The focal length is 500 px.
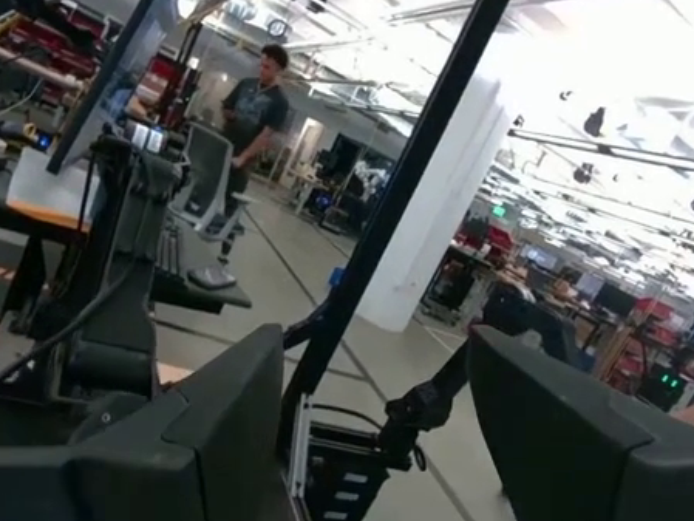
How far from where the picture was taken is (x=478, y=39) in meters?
0.691

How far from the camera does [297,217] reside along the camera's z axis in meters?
5.672

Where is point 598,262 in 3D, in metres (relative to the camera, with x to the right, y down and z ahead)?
(2.501, 0.015, 5.035)

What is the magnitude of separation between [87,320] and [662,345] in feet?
17.548

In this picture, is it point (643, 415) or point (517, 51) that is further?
point (517, 51)

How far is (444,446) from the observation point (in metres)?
3.055

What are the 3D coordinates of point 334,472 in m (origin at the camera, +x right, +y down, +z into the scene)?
(-0.022, 0.363, 0.858)

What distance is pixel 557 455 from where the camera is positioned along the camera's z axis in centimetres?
7.2

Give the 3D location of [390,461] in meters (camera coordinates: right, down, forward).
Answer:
(0.078, 0.363, 0.908)

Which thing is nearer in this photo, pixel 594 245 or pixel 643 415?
pixel 643 415

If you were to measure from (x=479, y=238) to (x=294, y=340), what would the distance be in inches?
191.78

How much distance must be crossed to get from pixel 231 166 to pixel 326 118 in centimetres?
245.3

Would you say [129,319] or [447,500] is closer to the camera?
[129,319]

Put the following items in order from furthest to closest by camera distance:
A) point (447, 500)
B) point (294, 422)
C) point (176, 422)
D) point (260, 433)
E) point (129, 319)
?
1. point (447, 500)
2. point (294, 422)
3. point (129, 319)
4. point (260, 433)
5. point (176, 422)

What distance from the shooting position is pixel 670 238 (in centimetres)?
472.2

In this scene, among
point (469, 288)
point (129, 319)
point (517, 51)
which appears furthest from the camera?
point (469, 288)

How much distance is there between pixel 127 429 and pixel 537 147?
5658 mm

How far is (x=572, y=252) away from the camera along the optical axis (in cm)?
514.9

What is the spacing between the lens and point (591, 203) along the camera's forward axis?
498.1 centimetres

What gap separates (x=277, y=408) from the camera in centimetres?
9.6

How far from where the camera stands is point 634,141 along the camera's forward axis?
4.634 meters

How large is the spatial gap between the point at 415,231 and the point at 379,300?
701 mm

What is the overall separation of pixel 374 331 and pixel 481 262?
1562mm
